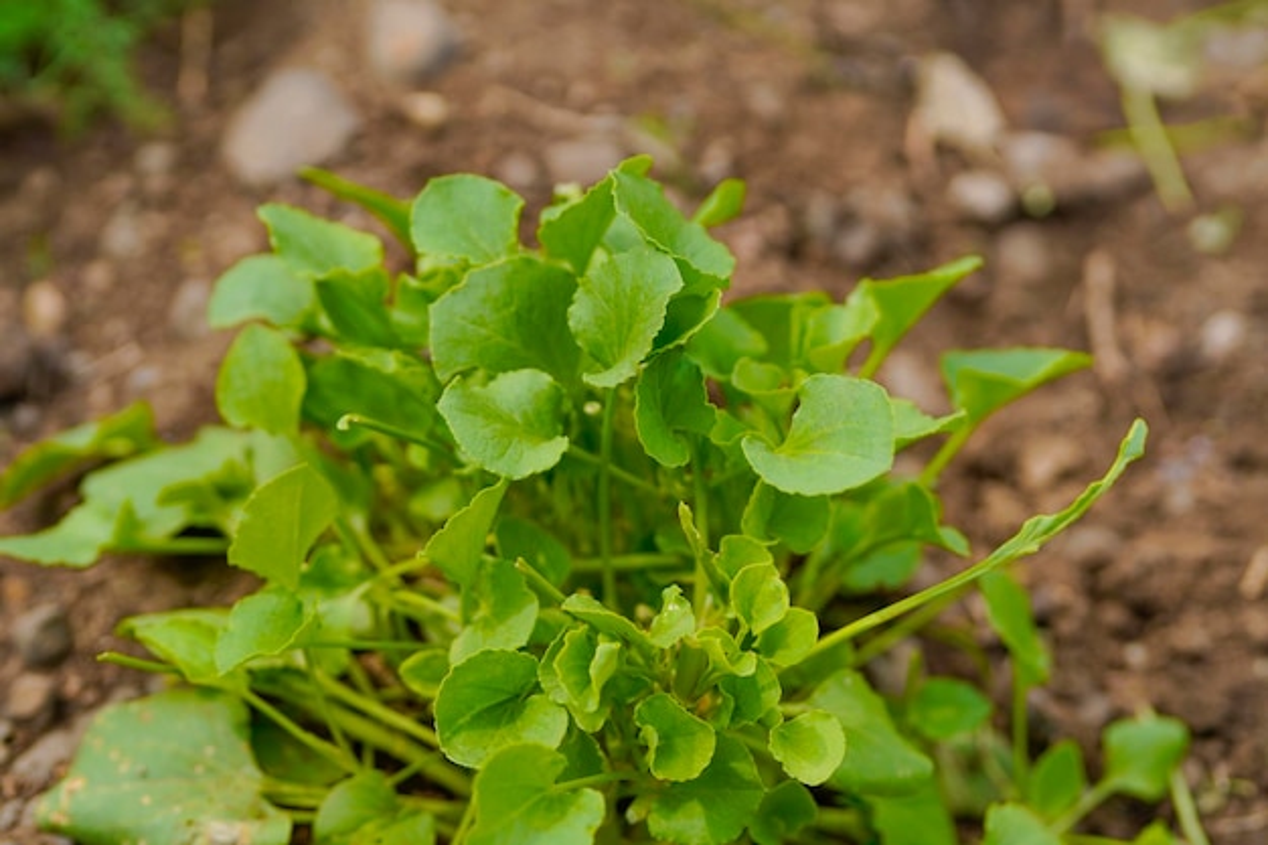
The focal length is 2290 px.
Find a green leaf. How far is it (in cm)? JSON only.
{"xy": [829, 438], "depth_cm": 45.3}
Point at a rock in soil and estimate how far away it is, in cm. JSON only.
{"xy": [288, 126], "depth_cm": 67.1}
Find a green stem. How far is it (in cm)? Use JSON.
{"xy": [606, 499], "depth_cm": 48.7}
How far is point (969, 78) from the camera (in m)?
0.756
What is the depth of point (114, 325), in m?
0.636
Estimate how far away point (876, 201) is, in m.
0.687
